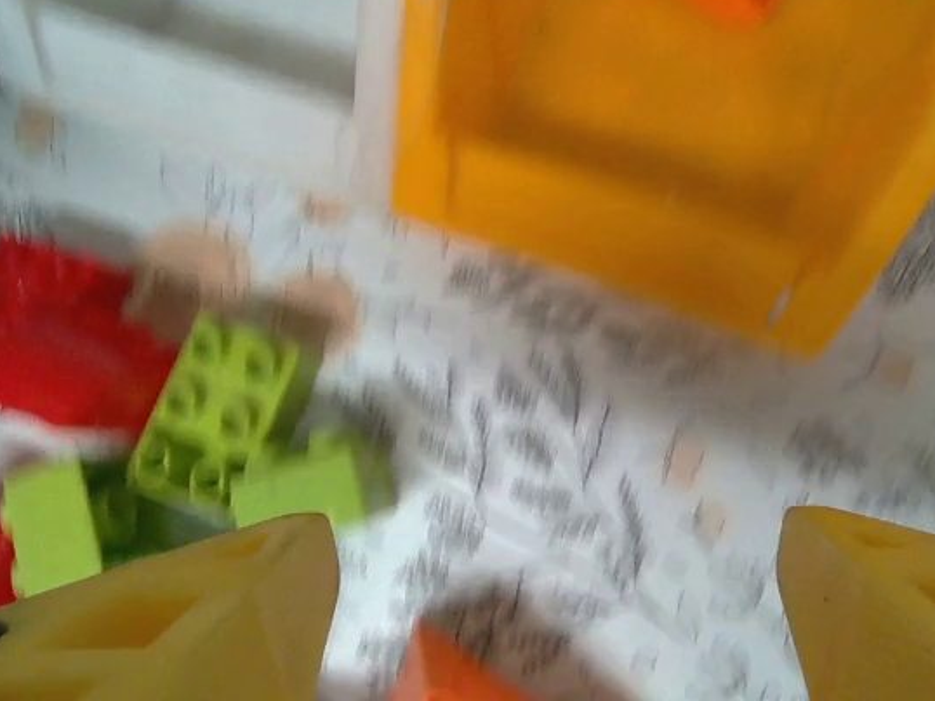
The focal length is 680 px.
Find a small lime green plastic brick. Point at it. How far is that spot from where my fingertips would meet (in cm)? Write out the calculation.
Where the fingertips would meet: pixel (559, 541), depth ≈ 9.3 cm
Small lime green plastic brick: pixel (343, 482), depth ≈ 16.6 cm
Ahead = object depth − fingertip depth = 16.6 − 9.3 = 7.3 cm
Right of the fingertips ≈ -5.2 cm
Down from the fingertips ≈ 1.3 cm
Distance = √(ahead² + right² + down²) = √(7.3² + (-5.2)² + 1.3²) = 9.1 cm
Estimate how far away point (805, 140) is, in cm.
21.7
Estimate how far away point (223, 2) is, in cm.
23.1
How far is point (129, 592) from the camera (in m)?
0.070
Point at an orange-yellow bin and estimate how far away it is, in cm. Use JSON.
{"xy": [729, 169], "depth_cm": 21.5}
